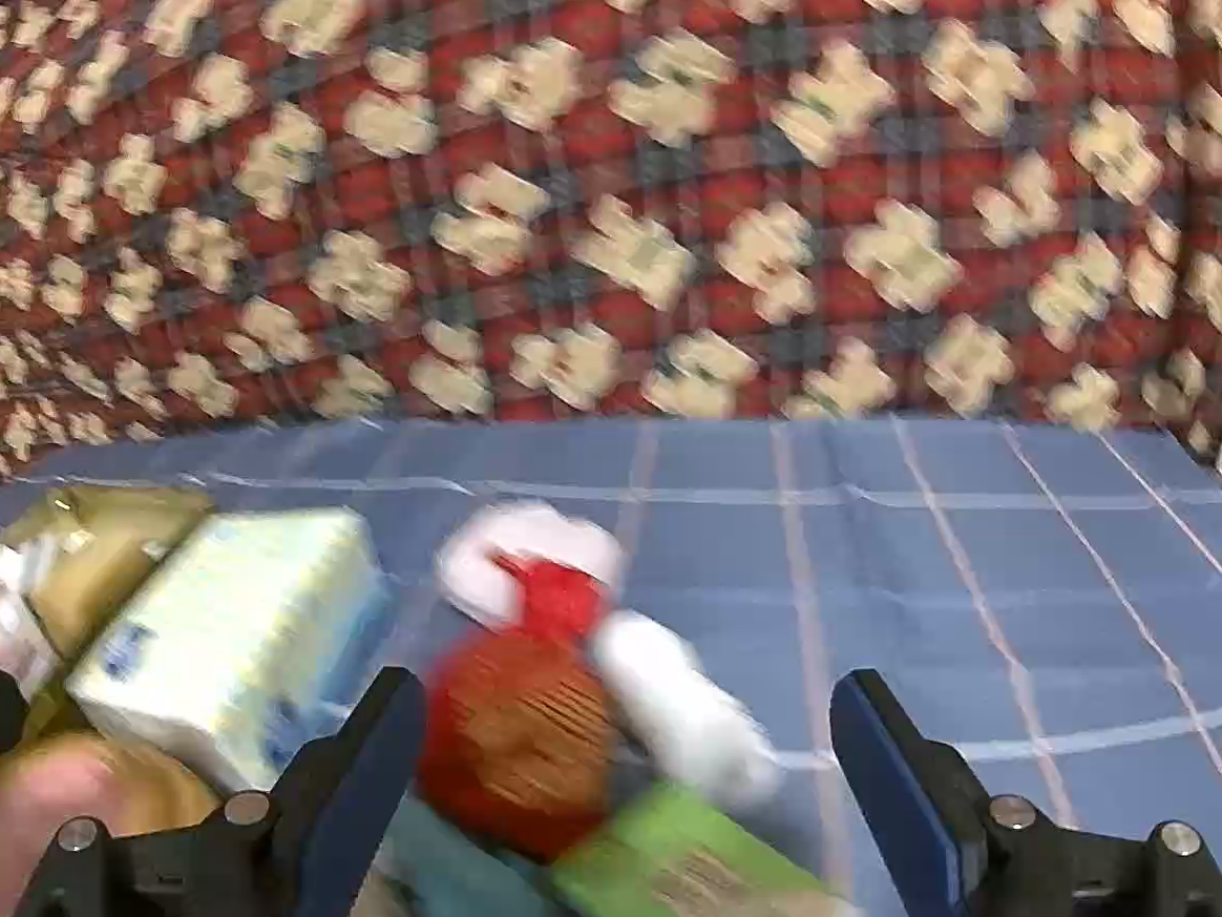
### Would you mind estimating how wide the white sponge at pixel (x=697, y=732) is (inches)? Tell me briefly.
About 1.2in across.

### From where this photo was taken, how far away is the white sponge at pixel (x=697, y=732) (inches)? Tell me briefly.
About 7.6in from the camera.

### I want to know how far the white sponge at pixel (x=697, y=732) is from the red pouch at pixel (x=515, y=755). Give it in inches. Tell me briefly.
Roughly 2.2in.

